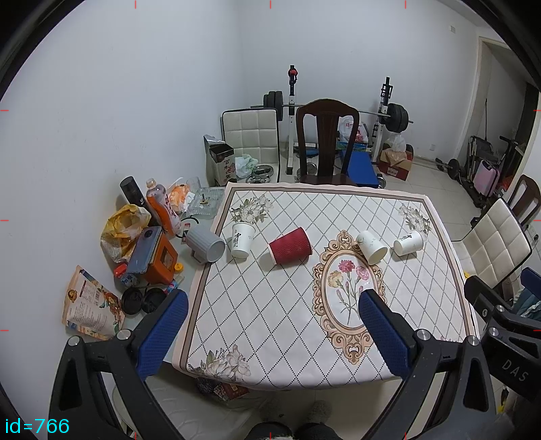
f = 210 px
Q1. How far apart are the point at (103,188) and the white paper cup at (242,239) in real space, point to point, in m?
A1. around 0.456 meters

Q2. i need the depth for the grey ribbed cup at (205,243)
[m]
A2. around 0.560 meters

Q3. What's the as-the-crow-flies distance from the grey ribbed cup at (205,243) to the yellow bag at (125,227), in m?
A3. around 0.257 meters

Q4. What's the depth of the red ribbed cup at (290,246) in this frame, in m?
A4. around 0.549 meters

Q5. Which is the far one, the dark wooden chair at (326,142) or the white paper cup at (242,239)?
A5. the dark wooden chair

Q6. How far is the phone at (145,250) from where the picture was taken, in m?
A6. around 0.491 meters

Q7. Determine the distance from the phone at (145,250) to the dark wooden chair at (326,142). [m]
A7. around 1.212 meters

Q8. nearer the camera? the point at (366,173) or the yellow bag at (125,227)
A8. the yellow bag at (125,227)

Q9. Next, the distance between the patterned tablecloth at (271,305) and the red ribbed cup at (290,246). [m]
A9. around 0.162 meters

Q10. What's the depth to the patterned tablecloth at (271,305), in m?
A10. around 0.512 meters

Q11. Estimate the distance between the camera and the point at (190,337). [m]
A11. around 0.455 meters

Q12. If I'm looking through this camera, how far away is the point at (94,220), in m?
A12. around 0.426 meters

